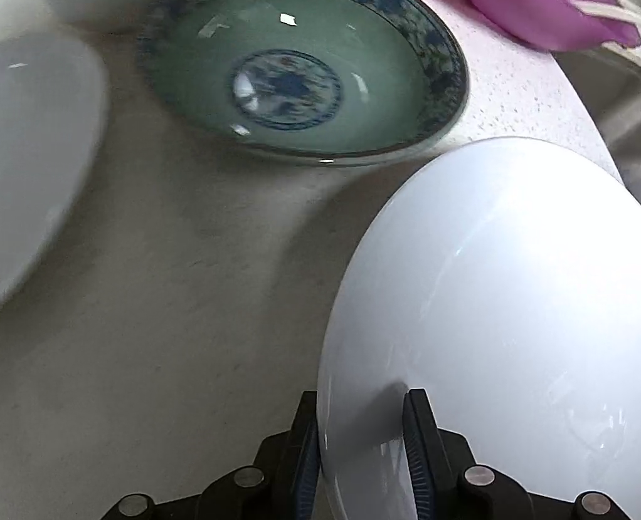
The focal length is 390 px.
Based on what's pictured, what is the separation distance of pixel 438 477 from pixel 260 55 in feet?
0.649

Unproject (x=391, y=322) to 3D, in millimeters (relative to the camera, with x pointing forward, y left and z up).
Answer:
(124, -23, -20)

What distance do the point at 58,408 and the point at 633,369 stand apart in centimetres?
27.3

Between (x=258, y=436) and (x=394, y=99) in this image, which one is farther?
(x=394, y=99)

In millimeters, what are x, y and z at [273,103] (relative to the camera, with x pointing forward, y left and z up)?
(174, 23, 75)

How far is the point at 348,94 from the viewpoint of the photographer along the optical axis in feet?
0.609

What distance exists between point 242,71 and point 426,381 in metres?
0.164

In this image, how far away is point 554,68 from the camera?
0.270 m

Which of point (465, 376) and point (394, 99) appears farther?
point (394, 99)

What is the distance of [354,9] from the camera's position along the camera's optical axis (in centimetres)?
18.9

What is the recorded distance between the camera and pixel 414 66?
185 mm

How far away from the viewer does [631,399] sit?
14.3 cm

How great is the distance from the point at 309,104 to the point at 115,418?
161 mm

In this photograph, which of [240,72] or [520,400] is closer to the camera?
[520,400]

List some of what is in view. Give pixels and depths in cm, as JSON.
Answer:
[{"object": "large white plate", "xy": [507, 341], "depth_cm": 13.8}]

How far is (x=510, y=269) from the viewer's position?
0.143 meters

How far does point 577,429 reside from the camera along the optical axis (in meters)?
0.135

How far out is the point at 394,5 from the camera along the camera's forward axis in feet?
0.598
